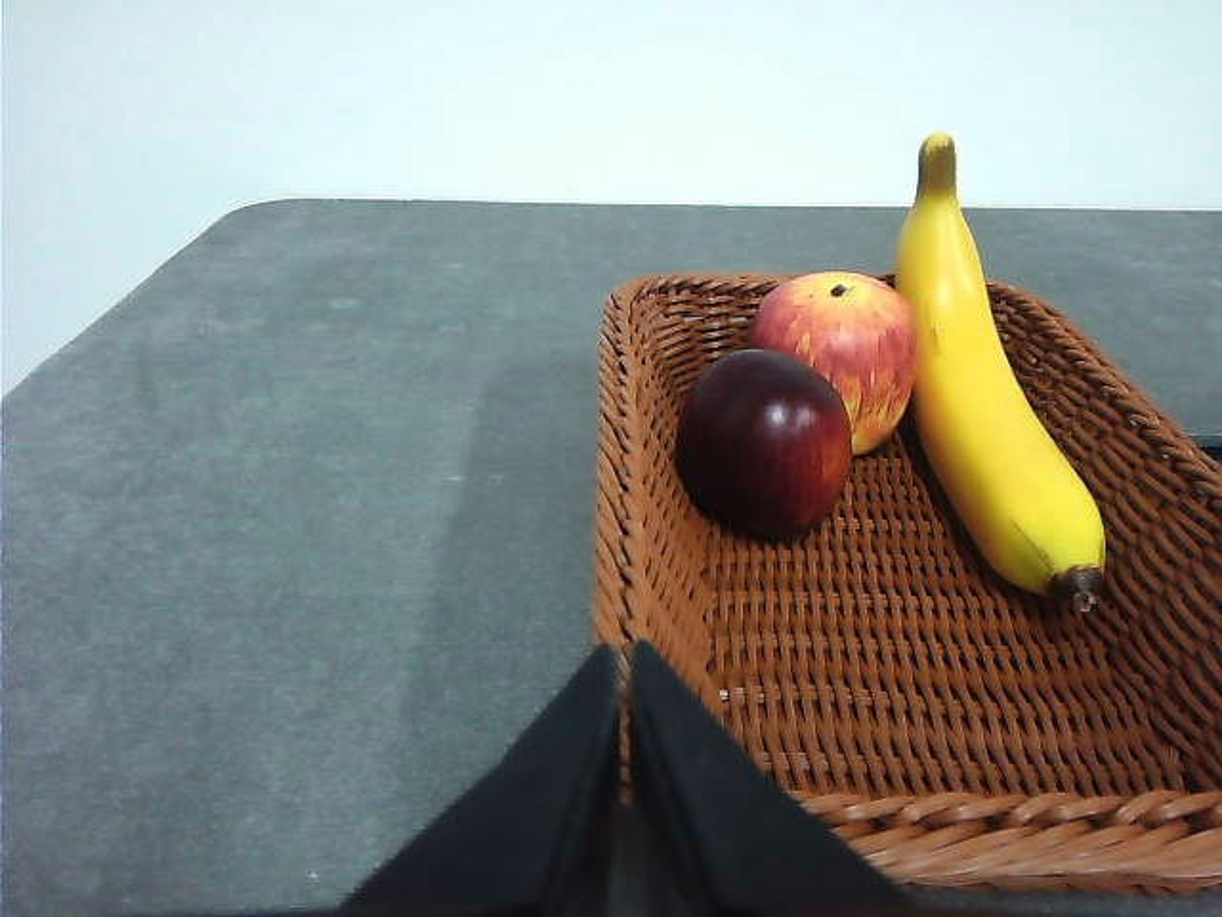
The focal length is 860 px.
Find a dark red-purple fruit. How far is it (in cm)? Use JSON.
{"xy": [766, 438], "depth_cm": 29.8}
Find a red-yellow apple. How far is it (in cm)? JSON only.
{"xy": [837, 319], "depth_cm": 34.0}
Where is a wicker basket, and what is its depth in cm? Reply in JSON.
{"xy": [986, 736], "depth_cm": 25.4}
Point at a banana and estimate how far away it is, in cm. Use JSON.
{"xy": [1020, 497], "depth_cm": 29.3}
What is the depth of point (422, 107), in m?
0.659
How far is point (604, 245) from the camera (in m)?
0.626
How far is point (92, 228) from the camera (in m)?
0.696
